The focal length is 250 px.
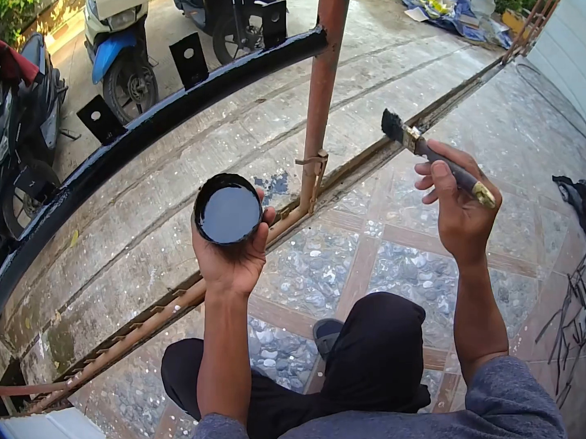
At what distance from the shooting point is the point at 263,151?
3.563ft

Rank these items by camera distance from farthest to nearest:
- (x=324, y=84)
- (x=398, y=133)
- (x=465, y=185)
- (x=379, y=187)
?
(x=379, y=187), (x=324, y=84), (x=398, y=133), (x=465, y=185)

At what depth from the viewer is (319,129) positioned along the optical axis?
1.617ft

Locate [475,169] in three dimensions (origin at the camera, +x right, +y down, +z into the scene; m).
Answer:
(0.171, -0.045, 0.188)

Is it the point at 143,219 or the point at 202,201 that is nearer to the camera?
the point at 202,201

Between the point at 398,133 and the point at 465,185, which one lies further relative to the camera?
the point at 398,133

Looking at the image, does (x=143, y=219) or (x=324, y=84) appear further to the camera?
(x=143, y=219)

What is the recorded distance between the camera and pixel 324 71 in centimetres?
34.5

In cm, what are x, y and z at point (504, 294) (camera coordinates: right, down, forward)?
(74.0, 28.9, 63.0)

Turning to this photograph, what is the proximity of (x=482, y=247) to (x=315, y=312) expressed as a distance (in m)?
0.611

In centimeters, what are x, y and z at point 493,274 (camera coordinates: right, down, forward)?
(71.2, 21.8, 68.1)

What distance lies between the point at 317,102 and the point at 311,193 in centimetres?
38.7

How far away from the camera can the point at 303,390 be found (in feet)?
2.039

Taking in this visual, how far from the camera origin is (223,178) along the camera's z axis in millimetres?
306

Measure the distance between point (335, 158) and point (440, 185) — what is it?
0.850 metres

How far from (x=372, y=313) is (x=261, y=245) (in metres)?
0.179

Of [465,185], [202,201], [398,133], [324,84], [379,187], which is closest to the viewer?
[465,185]

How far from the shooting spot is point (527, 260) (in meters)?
0.663

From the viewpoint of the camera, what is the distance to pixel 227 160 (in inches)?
42.50

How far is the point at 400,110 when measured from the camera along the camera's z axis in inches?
44.62

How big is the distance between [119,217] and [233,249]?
1.037 meters

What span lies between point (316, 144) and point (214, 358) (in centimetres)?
46.0

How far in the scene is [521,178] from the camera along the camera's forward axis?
829 mm
